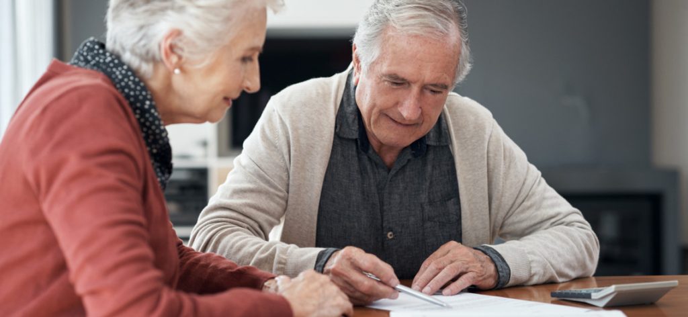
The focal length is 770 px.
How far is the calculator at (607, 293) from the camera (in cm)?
127.9
